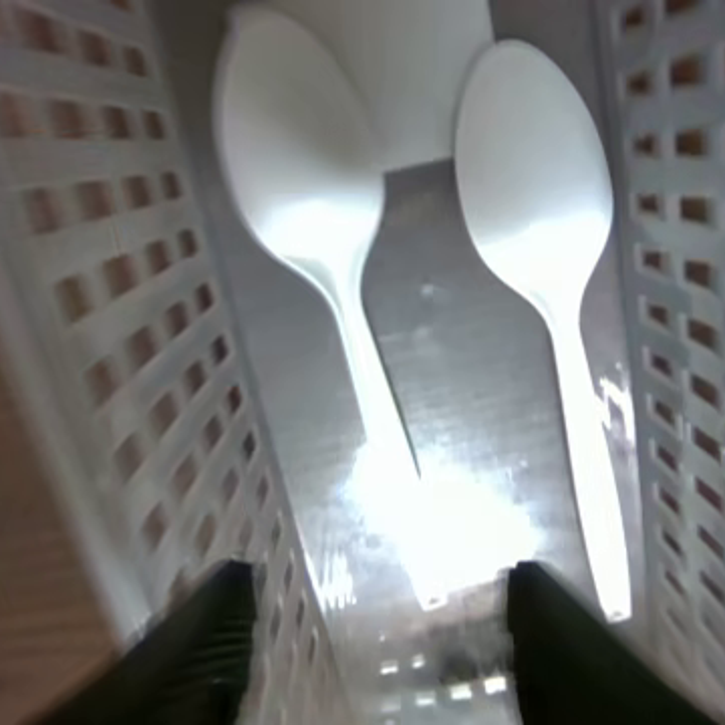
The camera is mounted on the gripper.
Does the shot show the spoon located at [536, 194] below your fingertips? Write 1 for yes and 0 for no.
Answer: 0
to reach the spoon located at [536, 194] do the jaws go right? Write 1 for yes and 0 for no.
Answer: 1
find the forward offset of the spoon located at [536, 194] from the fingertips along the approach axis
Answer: approx. 3.8 inches
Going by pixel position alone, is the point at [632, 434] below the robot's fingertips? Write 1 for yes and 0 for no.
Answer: 0
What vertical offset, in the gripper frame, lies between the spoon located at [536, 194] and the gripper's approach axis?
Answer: up by 1.5 inches
